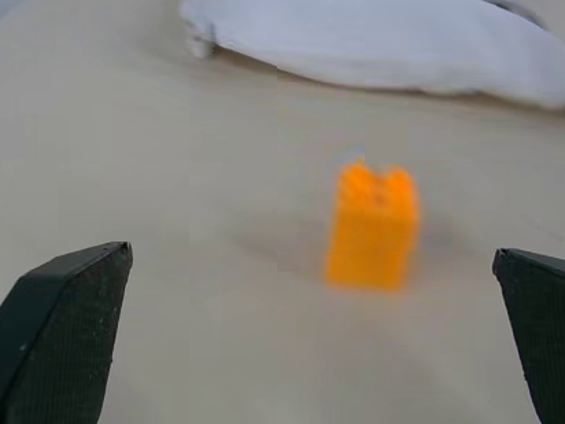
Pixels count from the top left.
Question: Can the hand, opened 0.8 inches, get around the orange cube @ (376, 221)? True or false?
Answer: False

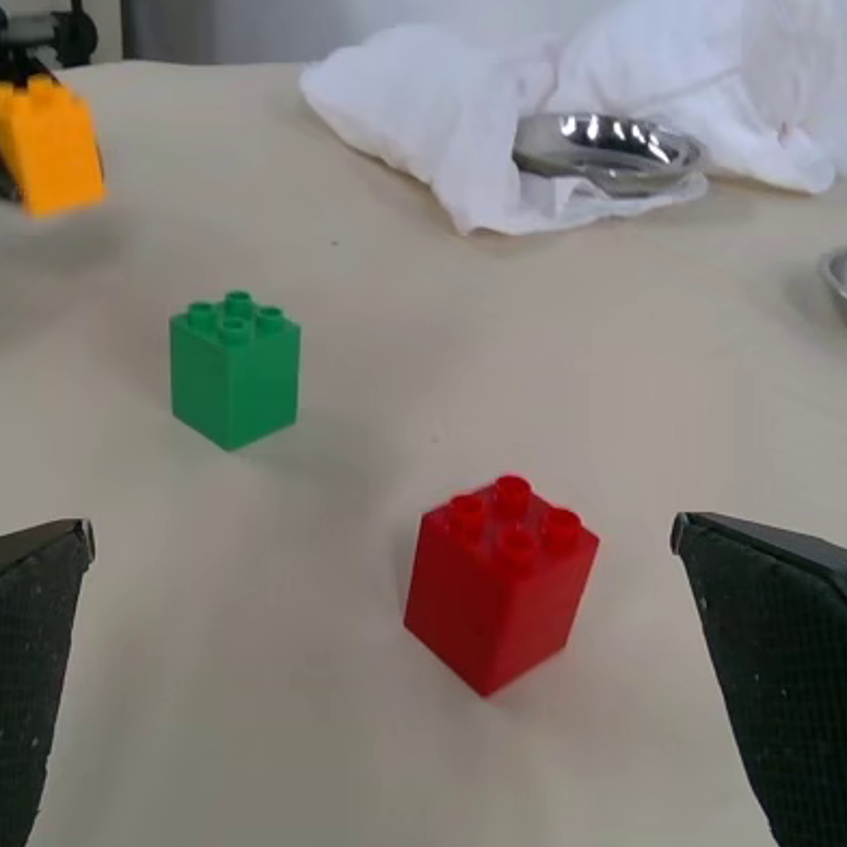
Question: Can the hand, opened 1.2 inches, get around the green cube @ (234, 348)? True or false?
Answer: False

